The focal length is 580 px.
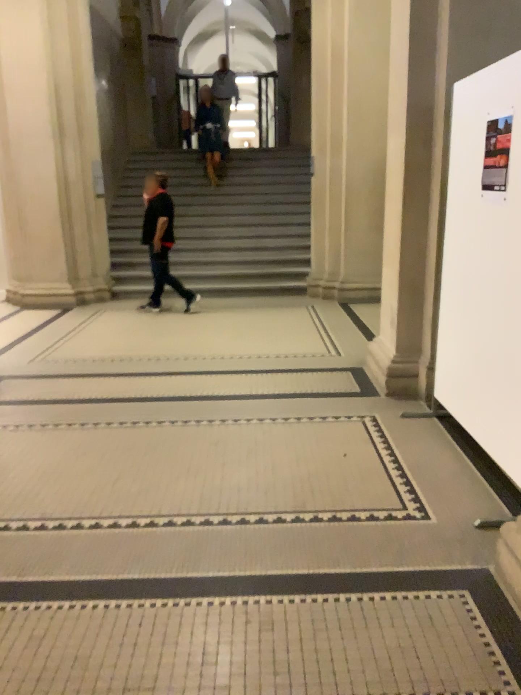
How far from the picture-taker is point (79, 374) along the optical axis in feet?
14.9

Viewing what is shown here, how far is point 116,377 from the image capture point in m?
4.50

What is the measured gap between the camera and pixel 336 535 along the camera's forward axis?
94.8 inches

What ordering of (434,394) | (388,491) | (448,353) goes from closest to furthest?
1. (388,491)
2. (448,353)
3. (434,394)

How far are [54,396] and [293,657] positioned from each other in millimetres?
2864

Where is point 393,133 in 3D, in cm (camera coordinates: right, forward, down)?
(88, 380, -136)

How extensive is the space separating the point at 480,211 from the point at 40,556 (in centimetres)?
248

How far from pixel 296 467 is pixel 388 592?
3.37 feet

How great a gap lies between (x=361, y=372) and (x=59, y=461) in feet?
7.74

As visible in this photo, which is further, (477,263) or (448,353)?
(448,353)

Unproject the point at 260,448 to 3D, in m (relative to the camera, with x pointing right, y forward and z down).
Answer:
(0.01, 3.29, 0.61)

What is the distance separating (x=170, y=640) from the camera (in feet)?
6.14

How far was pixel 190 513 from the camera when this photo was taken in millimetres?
2600

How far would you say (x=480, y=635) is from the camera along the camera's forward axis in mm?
1848

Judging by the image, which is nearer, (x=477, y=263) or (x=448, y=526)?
(x=448, y=526)

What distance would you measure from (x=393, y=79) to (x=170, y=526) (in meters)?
3.02

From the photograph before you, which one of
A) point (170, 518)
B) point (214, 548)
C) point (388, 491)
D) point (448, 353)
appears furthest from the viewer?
point (448, 353)

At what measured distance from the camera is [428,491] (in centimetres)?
273

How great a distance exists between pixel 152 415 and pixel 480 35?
10.0 feet

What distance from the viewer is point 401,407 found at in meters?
3.80

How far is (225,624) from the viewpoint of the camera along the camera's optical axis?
193cm

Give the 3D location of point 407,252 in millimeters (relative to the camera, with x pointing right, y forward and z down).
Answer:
(995, 3908, -589)

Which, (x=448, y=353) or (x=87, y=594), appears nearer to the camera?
(x=87, y=594)
